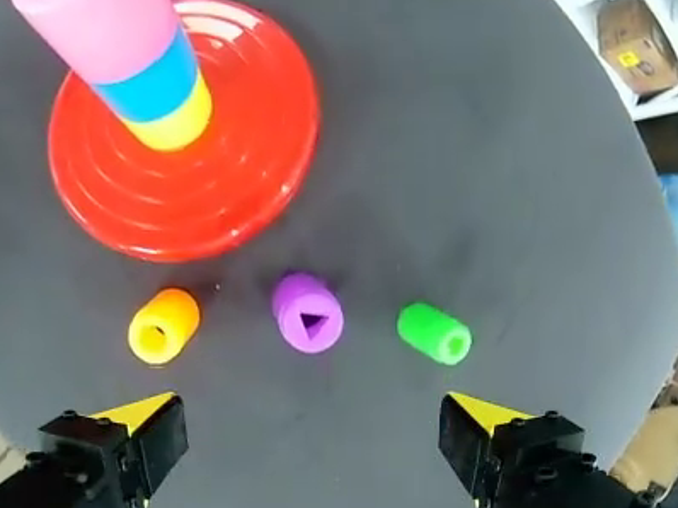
Suppose both were swapped for identical balls at the same spots. Which ball would appear tinier, the pink cylinder at column 106, row 33 or the green cylinder at column 436, row 334?
The green cylinder
From the camera's spot, on which side of the green cylinder at column 436, row 334 should I tell someone to look for the pink cylinder at column 106, row 33, left or right?
Left
Which would a tape measure from the camera show a smaller reading for, the green cylinder at column 436, row 334 or the pink cylinder at column 106, row 33?
The pink cylinder
A point one quarter of the way from the green cylinder at column 436, row 334 toward the pink cylinder at column 106, row 33 lies on which side of the green cylinder at column 436, row 334, right or left?
Left
